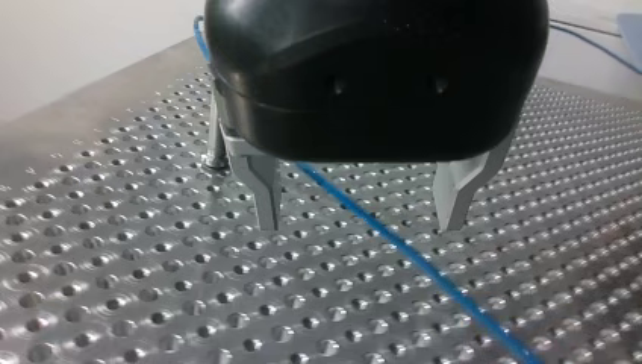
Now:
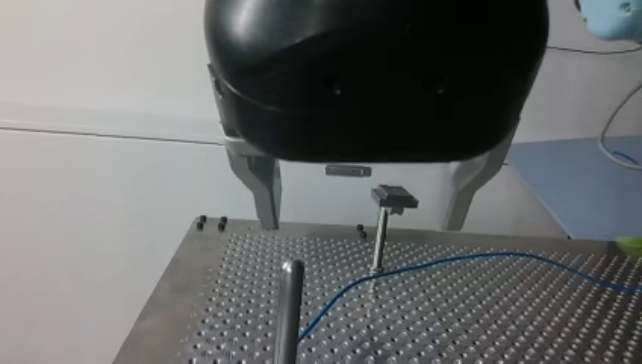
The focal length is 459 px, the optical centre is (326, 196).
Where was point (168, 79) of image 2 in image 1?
out of view
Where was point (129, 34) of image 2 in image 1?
out of view
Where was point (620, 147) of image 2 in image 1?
out of view
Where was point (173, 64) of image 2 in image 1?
out of view
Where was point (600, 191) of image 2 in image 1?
out of view
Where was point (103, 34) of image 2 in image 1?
out of view
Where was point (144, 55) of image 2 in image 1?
out of view
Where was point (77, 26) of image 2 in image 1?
out of view
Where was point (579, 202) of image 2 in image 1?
out of view
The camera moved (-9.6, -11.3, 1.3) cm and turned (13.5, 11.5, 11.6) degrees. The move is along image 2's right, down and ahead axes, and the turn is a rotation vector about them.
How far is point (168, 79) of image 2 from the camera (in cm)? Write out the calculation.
Match in image 1: out of view, so can't triangulate
Depth by eye ≈ 109.9 cm
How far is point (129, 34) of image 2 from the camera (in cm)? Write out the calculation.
Match in image 1: out of view, so can't triangulate
Depth by eye ≈ 107.0 cm
